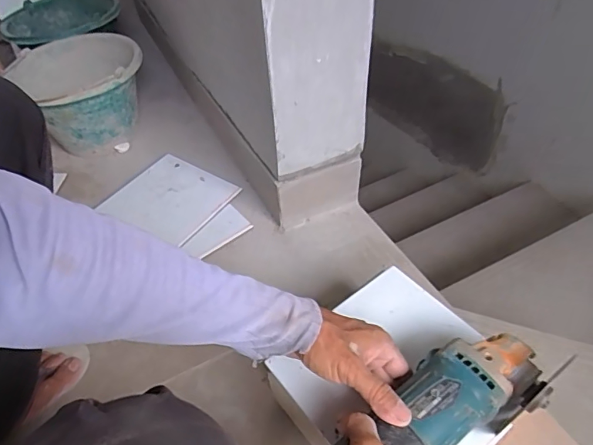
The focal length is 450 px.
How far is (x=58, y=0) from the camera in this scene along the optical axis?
1.049 m

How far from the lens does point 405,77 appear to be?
6.006 ft

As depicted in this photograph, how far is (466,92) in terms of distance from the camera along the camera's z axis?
1.628 meters

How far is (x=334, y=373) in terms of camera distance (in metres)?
0.378

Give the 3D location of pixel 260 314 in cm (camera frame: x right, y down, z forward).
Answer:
(-3.0, 7.7, 38.0)

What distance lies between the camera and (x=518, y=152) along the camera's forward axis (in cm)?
160.8

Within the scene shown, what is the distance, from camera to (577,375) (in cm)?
72.7

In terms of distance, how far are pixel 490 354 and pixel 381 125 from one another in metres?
1.752

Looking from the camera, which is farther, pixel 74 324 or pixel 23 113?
pixel 23 113

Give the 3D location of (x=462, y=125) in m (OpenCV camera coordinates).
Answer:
(0.610, -0.358, 1.715)

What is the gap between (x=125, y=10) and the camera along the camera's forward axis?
1.274 m

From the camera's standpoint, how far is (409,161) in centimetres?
201.5

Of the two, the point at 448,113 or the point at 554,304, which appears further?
the point at 448,113

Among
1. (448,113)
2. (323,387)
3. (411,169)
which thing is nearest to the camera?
(323,387)

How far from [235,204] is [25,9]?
2.381 ft

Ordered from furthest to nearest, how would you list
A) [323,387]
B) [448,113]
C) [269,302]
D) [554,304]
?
[448,113], [554,304], [323,387], [269,302]

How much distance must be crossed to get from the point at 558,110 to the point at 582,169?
0.214 m

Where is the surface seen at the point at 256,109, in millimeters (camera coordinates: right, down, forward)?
(-61, -170, 678)

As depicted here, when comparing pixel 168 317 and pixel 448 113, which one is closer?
pixel 168 317

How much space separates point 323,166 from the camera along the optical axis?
693mm

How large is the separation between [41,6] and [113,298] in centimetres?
101.6

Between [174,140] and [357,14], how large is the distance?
0.512 meters

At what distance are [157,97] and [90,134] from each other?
0.246 m
